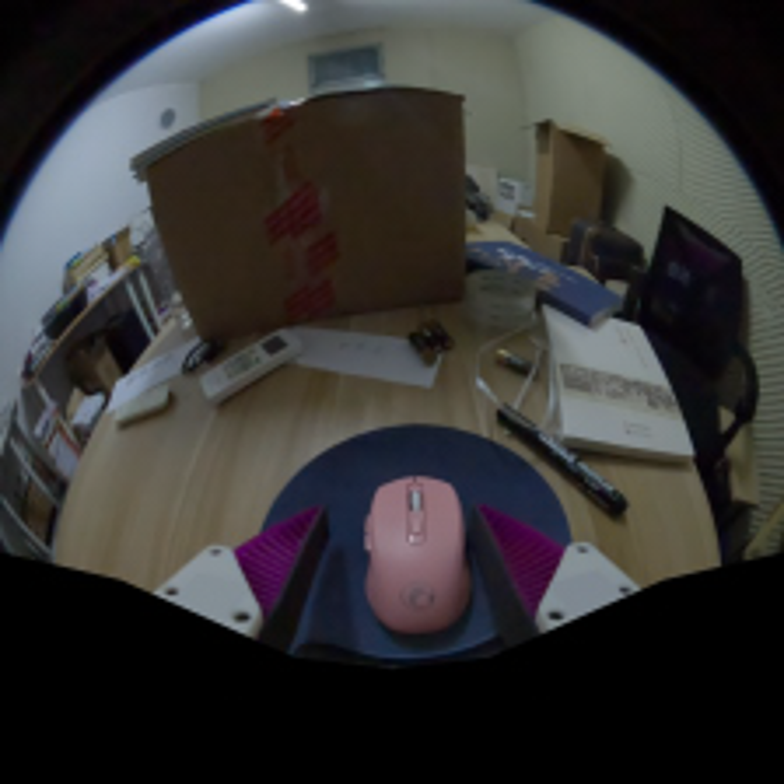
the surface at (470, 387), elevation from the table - 0 mm
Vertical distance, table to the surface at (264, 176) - 220 mm
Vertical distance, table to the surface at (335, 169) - 207 mm
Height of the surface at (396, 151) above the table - 222 mm
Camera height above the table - 214 mm
